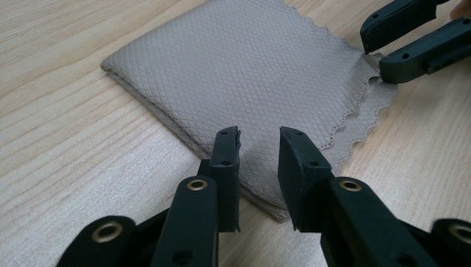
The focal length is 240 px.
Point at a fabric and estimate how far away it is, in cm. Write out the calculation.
Position in the image: (239, 66)
Opposite edges: (183, 15), (345, 157)
Size in the image = √((345 − 183)² + (157 − 15)²) = 215 px
Physical size ≈ 13.2 cm
Distance from the camera = focal length × physical size ÷ size in the image = 240 × 13.2 ÷ 215 = 14.7 cm
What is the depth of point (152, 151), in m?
0.114
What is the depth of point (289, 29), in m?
0.168
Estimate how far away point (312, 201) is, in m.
0.072
